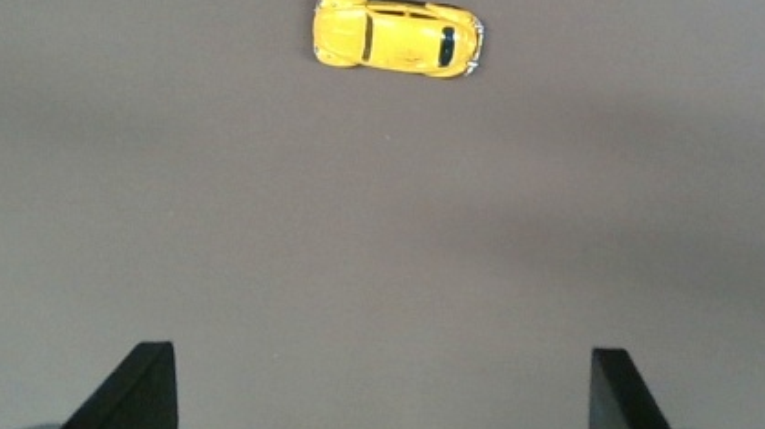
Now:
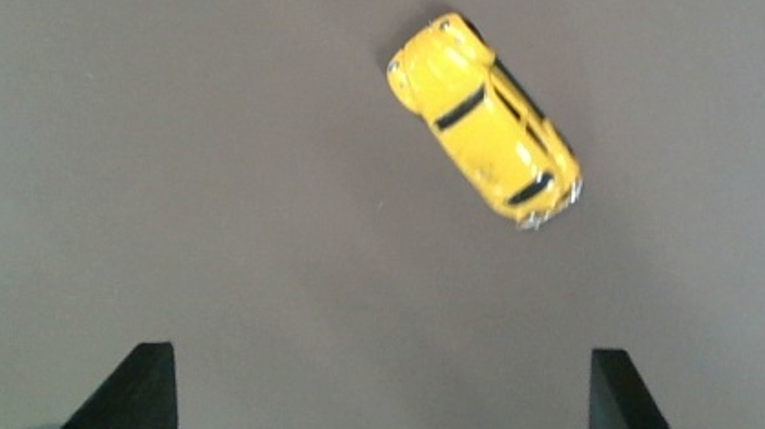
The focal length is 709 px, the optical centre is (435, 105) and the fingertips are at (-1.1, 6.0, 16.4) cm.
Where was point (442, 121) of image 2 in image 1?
[365, 54]
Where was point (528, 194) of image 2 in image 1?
[448, 50]
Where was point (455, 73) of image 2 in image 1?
[350, 23]
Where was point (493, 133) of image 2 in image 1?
[395, 34]
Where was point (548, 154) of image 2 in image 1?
[439, 18]
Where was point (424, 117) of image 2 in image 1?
[356, 62]
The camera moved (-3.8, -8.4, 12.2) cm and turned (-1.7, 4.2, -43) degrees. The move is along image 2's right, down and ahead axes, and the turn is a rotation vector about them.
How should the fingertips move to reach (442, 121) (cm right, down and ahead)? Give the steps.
Same point in image 1: (365, 54)
Lens distortion: small
Without the rotation = (365, 54) rotated by (1.7, -4.2, 43) degrees = (379, -19)
Parallax in y = -19 - 121 = -140 px
Pixels from centre = -19 - 105 = -124 px
Depth = (focal length * move down - pixels from centre * move ahead) / parallax = (709 * (-8.4) - (-124) * 12.2) / (-140) = (-5955.6 - (-1512.8)) / (-140) = -4442.8 / (-140) = 31.7 cm
Right of the camera = (x - centre x) * depth / focal length = (442 - 435) * 31.7 / 709 = 0.3 cm
Down from the camera = (y - centre y) * depth / focal length = (121 - 105) * 31.7 / 709 = 0.7 cm
Offset = (right, down, depth) - fingertips = (0.3, 0.7, 31.7) - (-1.1, 6.0, 16.4) = (1.4, -5.3, 15.3) cm
Is that point where the fingertips would close? no
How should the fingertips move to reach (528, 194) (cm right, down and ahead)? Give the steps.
Same point in image 1: (448, 50)
Lens distortion: small
Without the rotation = (448, 50) rotated by (1.7, -4.2, 43) degrees = (442, 36)
Parallax in y = 36 - 194 = -158 px
Pixels from centre = 36 - 105 = -69 px
Depth = (focal length * move down - pixels from centre * move ahead) / parallax = (709 * (-8.4) - (-69) * 12.2) / (-158) = (-5955.6 - (-841.8)) / (-158) = -5113.8 / (-158) = 32.4 cm
Right of the camera = (x - centre x) * depth / focal length = (528 - 435) * 32.4 / 709 = 4.2 cm
Down from the camera = (y - centre y) * depth / focal length = (194 - 105) * 32.4 / 709 = 4.1 cm
Offset = (right, down, depth) - fingertips = (4.2, 4.1, 32.4) - (-1.1, 6.0, 16.4) = (5.3, -1.9, 16.0) cm
Is that point where the fingertips would close? no
